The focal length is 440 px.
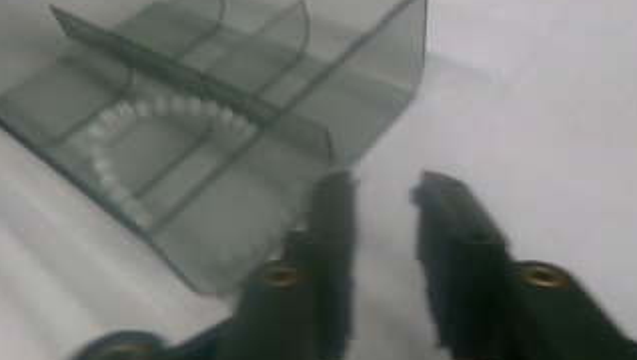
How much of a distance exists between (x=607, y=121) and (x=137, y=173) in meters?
0.179

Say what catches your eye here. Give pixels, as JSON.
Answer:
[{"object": "bead string", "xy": [165, 145]}]

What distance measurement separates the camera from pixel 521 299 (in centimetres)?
6.3

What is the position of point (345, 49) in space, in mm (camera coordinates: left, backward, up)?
(-13, -206, 61)

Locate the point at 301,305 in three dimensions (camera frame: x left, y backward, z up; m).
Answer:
(0.002, -0.065, -0.019)

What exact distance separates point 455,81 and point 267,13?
4.32 inches

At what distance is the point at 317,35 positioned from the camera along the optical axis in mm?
216

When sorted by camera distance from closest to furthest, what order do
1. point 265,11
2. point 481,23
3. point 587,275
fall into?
point 587,275 → point 481,23 → point 265,11

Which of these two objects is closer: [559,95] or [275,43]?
[559,95]

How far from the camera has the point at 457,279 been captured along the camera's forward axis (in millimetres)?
74

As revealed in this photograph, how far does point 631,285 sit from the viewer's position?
0.371ft

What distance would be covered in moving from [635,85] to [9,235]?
0.810 feet

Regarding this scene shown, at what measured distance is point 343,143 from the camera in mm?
150

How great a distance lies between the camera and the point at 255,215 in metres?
0.151

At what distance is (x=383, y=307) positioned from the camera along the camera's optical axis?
12.3 centimetres

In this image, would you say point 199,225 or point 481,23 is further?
point 481,23

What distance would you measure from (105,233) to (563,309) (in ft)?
0.500

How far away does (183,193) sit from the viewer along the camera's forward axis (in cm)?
16.3
